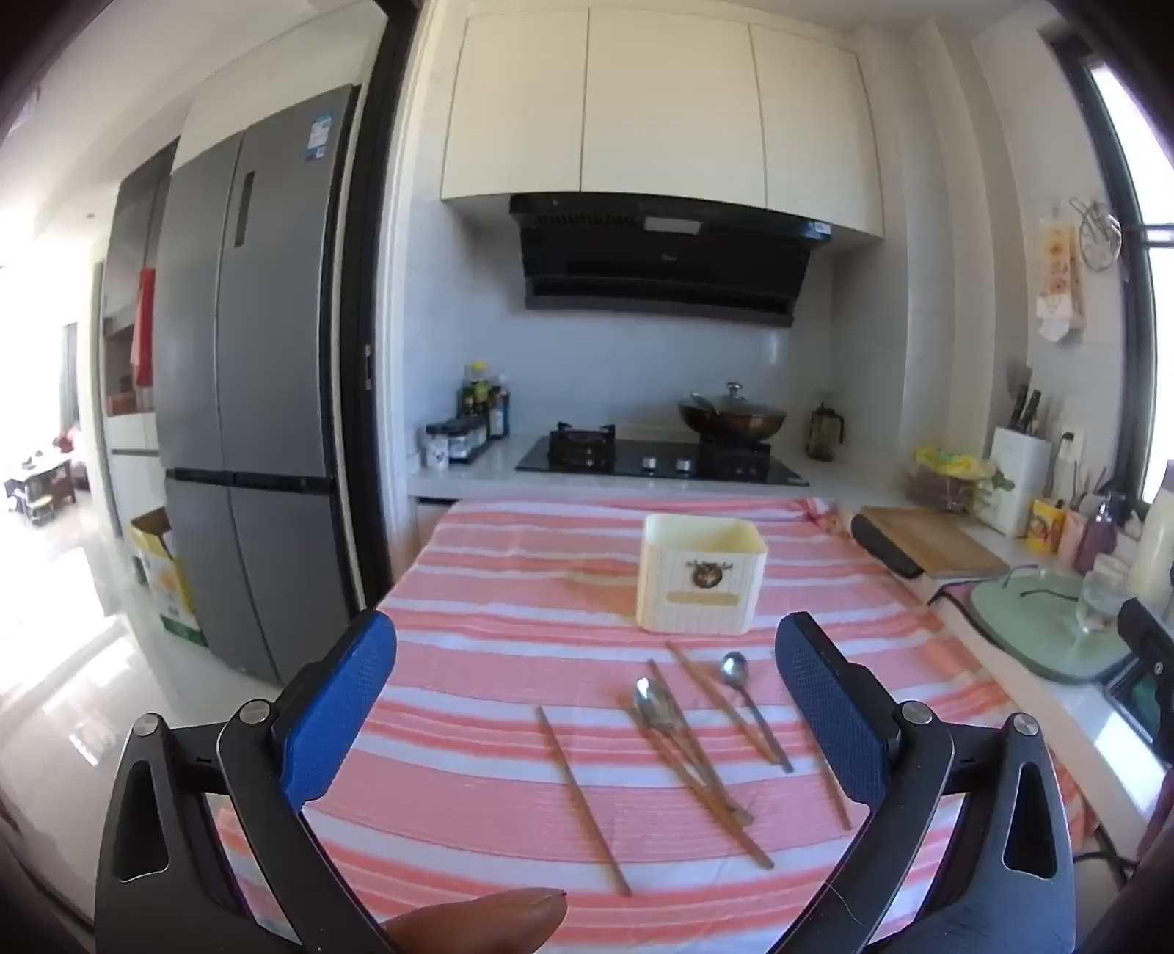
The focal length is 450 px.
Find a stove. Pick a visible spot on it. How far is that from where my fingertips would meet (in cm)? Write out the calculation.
Where the fingertips would meet: pixel (582, 604), depth ≈ 13.1 cm
Stove: pixel (569, 452), depth ≈ 122.4 cm
Forward = object depth - fingertip depth = 122.4 - 13.1 = 109.3 cm
Right of the fingertips ≈ -3.7 cm
Down from the fingertips ≈ -12.6 cm
Straight-line distance = √(forward² + right² + down²) = √(109.3² + (-3.7)² + (-12.6)²) = 110.1 cm
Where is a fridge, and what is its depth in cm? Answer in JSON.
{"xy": [246, 243], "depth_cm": 82.5}
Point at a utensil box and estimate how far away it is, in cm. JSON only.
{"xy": [703, 568], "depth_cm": 54.0}
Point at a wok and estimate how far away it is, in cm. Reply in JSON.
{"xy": [727, 419], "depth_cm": 111.6}
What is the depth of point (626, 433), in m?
1.556
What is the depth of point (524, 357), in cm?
149.6
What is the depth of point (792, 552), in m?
0.812
